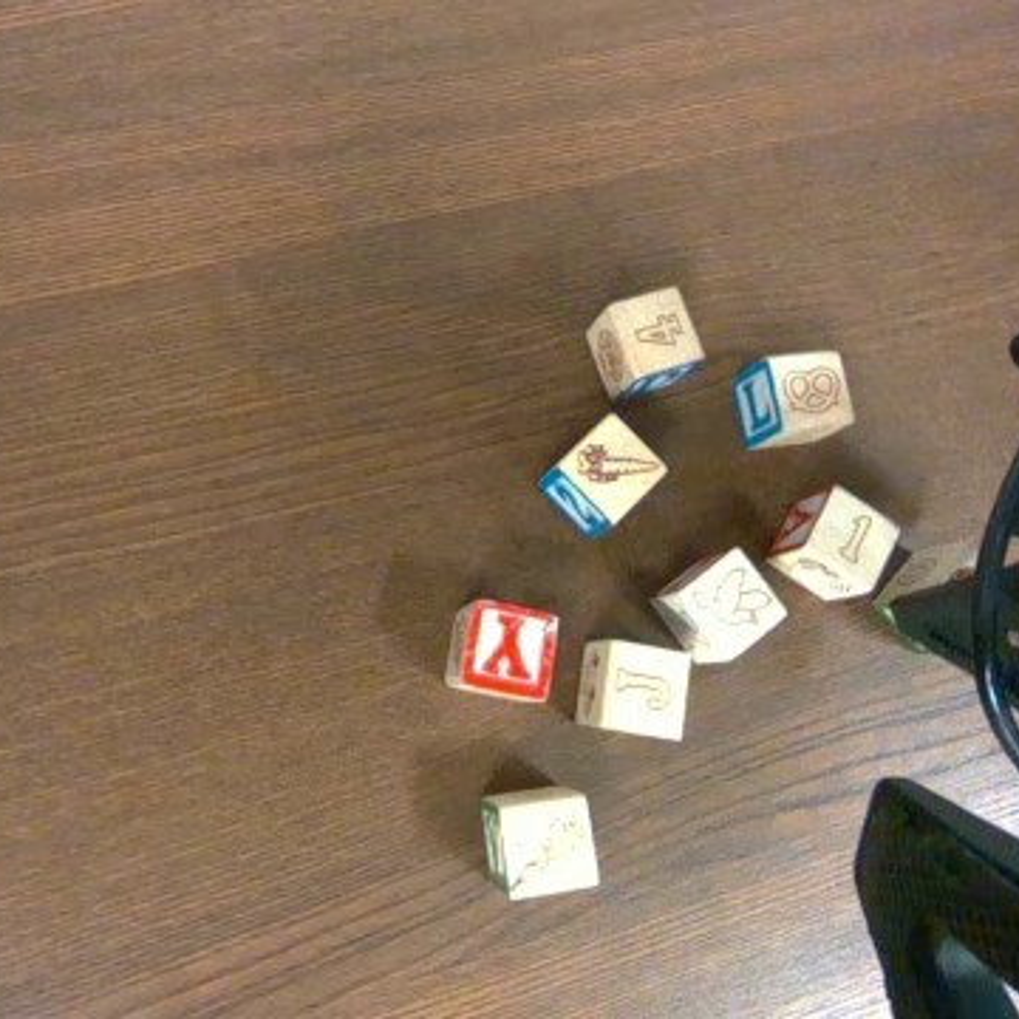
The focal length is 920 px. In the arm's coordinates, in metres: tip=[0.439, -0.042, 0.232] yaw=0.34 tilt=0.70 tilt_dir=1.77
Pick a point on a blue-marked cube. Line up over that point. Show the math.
Blue-marked cube: at (793, 400)
Where the gripper would land: (334, 759)
Offset right in the image ≈ 0.169 m
Offset up in the image ≈ 0.132 m
Image right, in the arm's axes = (cos(yaw), sin(yaw)) = (cos(0.34), sin(0.34)) = (0.943, 0.333)
Image up, in the arm's axes = (-sin(yaw), cos(yaw)) = (-0.333, 0.943)
Move = offset right * image right + offset up * image up = 0.169 * (0.943, 0.333) + 0.132 * (-0.333, 0.943) = (0.115, 0.181) m
New position = tip + move = (0.439, -0.042) + (0.115, 0.181) = (0.554, 0.139) m
Length of the move = sqrt(0.115^2 + 0.181^2) = 0.214 m
Lined up before moving (within 0.02 m)? 0.214 >= 0.02, so no
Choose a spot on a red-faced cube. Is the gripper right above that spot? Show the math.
Red-faced cube: at (505, 635)
Where the gripper would land: (334, 759)
Offset right in the image ≈ 0.055 m
Offset up in the image ≈ 0.042 m
Image right, in the arm's axes = (cos(yaw), sin(yaw)) = (cos(0.34), sin(0.34)) = (0.943, 0.333)
Image up, in the arm's axes = (-sin(yaw), cos(yaw)) = (-0.333, 0.943)
Move = offset right * image right + offset up * image up = 0.055 * (0.943, 0.333) + 0.042 * (-0.333, 0.943) = (0.038, 0.058) m
New position = tip + move = (0.439, -0.042) + (0.038, 0.058) = (0.477, 0.016) m
Length of the move = sqrt(0.038^2 + 0.058^2) = 0.069 m
Lined up (within 0.02 m)? 0.069 >= 0.02, so no
